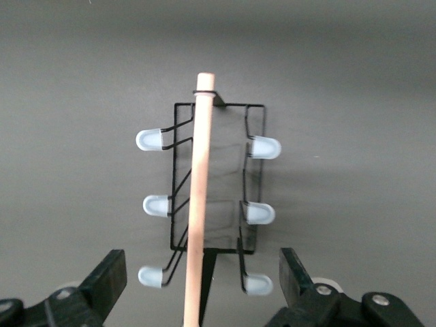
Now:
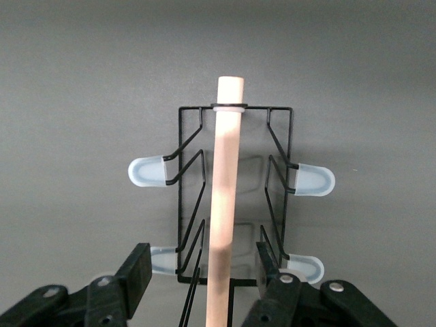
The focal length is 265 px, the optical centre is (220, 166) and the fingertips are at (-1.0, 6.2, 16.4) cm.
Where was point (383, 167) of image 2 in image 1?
[339, 154]
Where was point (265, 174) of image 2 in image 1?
[243, 158]
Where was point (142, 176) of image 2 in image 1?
[145, 142]
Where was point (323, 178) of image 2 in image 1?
[272, 145]
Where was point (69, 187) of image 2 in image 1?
[82, 168]
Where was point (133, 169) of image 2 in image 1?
[139, 138]
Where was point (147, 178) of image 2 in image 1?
[149, 145]
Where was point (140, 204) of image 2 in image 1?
[141, 183]
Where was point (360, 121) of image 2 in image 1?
[320, 117]
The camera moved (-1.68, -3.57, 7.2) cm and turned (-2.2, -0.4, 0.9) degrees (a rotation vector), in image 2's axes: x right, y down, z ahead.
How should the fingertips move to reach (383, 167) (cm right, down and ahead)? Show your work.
Same point in image 1: (339, 154)
Lens distortion: small
Without the rotation = (339, 154) rotated by (2.2, 0.4, -0.9) degrees = (341, 142)
Disparity in x = 341 - 383 = -42 px
Pixels from centre = 341 - 220 = 121 px
Depth = (focal length * move right - pixels from centre * move ahead) / disparity = (265 * (-1.68) - 121 * 7.2) / (-42) = (-445.2 - 871.2) / (-42) = -1316.4 / (-42) = 31.3 cm
Right of the camera ≈ 19.5 cm
Down from the camera ≈ 0.2 cm
Offset = (right, down, depth) - fingertips = (19.5, 0.2, 31.3) - (-1.0, 6.2, 16.4) = (20.5, -6.0, 14.9) cm
Would closing now pinch that exact spot? no
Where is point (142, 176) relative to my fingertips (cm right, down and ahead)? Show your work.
Same point in image 1: (145, 142)
Lens distortion: small
Without the rotation = (145, 142) rotated by (2.2, 0.4, -0.9) degrees = (146, 133)
Disparity in y = 133 - 176 = -43 px
Pixels from centre = 133 - 166 = -33 px
Depth = (focal length * move down - pixels from centre * move ahead) / disparity = (265 * (-3.57) - (-33) * 7.2) / (-43) = (-946.05 - (-237.6)) / (-43) = -708.45 / (-43) = 16.5 cm
Right of the camera = (x - centre x) * depth / focal length = (142 - 220) * 16.5 / 265 = -4.9 cm
Down from the camera = (y - centre y) * depth / focal length = (176 - 166) * 16.5 / 265 = 0.6 cm
Offset = (right, down, depth) - fingertips = (-4.9, 0.6, 16.5) - (-1.0, 6.2, 16.4) = (-3.9, -5.6, 0.1) cm
Would closing now pinch that exact spot? no
